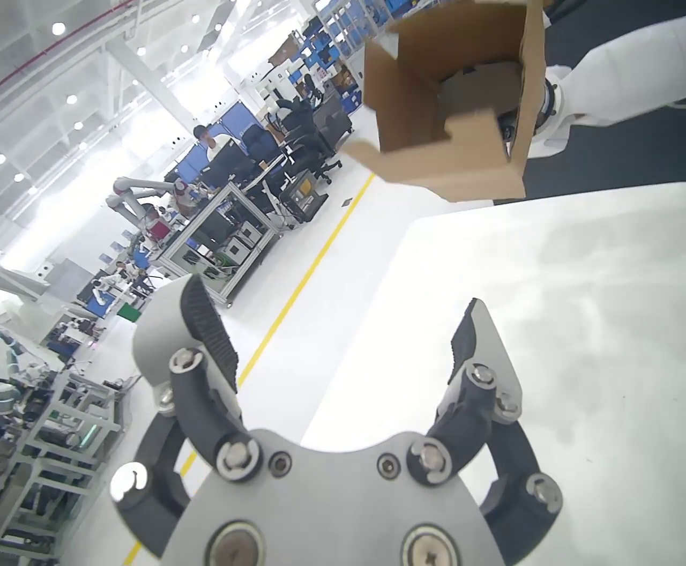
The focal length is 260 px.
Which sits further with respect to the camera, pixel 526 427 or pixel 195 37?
pixel 195 37

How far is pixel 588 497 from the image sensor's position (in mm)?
267

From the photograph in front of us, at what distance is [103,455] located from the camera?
277.6cm

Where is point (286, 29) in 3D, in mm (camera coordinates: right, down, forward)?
(-1291, -6924, 6502)

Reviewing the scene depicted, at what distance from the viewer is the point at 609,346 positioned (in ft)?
1.118

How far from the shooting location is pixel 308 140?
3565mm

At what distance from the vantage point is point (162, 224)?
2814mm

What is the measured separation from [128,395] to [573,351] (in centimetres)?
458.4

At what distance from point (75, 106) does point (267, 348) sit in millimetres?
9175

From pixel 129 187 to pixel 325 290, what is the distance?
241.0cm

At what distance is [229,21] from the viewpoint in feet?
20.312

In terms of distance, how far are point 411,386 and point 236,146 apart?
3.115 m

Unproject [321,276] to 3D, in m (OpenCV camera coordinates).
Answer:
(-0.108, -0.082, 2.199)

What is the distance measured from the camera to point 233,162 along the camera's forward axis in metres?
2.909

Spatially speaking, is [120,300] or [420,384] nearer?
[420,384]

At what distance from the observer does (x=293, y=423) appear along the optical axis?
4.810 ft

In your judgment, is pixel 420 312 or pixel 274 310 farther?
pixel 274 310

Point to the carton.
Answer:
[455,108]
